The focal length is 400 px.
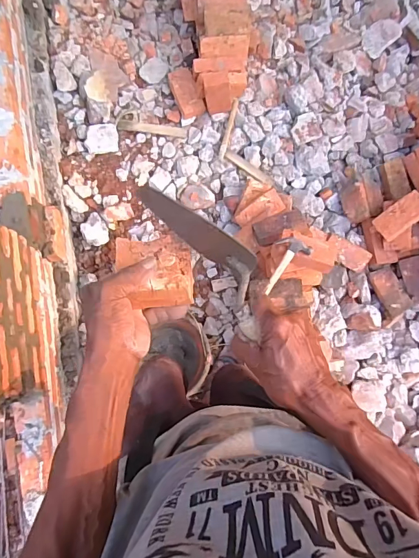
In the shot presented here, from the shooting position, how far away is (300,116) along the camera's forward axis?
1.373 meters

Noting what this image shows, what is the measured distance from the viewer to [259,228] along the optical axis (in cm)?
118.1

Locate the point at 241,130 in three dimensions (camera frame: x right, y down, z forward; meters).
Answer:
(0.110, -0.509, 1.357)

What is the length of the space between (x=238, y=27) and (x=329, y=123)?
0.436m

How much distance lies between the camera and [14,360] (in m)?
0.889

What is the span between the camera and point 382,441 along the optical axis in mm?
368

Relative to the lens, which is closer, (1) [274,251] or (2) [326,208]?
(1) [274,251]

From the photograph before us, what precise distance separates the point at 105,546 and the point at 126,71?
141.3cm

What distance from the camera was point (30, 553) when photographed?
32.0 cm

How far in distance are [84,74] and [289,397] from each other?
133.4 centimetres

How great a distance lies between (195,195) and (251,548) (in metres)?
1.156

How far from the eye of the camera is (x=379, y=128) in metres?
1.398

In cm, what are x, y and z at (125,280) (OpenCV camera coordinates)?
(-8.3, 0.1, 39.2)

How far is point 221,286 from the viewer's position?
1329 millimetres

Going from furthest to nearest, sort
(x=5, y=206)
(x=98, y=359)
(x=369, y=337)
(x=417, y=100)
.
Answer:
1. (x=417, y=100)
2. (x=369, y=337)
3. (x=5, y=206)
4. (x=98, y=359)

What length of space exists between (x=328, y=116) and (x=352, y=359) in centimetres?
84.9

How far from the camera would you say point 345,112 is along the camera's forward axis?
140.2cm

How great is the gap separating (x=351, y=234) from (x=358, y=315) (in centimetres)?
27.4

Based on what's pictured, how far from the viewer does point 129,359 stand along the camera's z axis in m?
0.394

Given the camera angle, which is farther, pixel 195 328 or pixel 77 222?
pixel 77 222

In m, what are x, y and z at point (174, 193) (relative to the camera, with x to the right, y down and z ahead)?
(-0.120, -0.288, 1.342)

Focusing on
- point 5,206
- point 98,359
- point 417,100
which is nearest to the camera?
point 98,359
